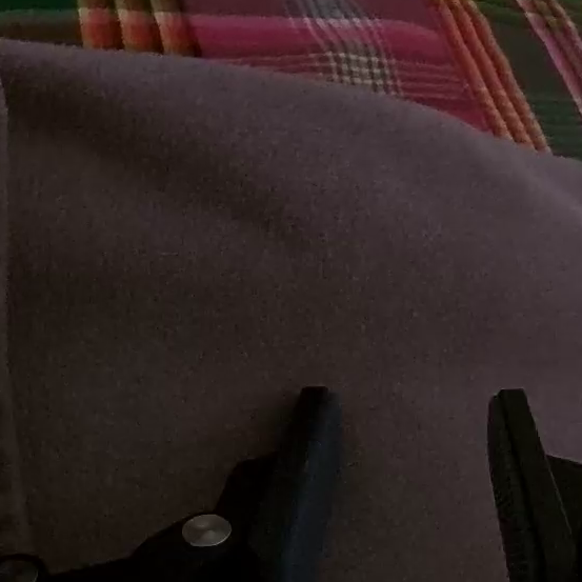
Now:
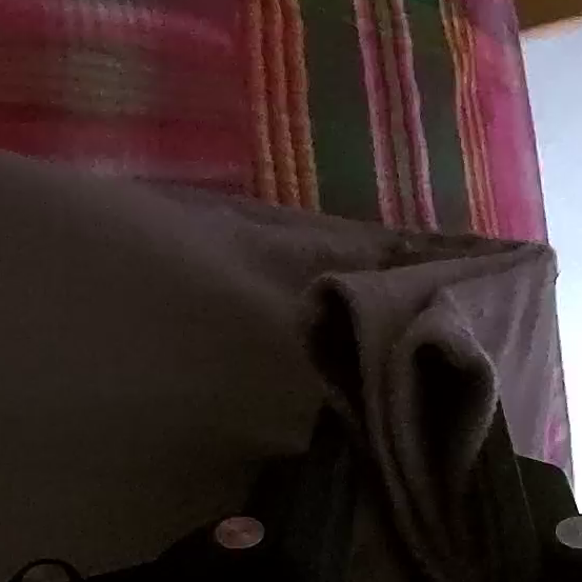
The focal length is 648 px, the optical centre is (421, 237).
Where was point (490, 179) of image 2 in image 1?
out of view
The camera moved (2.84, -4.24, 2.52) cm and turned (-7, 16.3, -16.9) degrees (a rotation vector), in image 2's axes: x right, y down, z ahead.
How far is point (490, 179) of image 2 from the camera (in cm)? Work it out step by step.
Match in image 1: out of view, so can't triangulate
Depth ≈ 34.6 cm
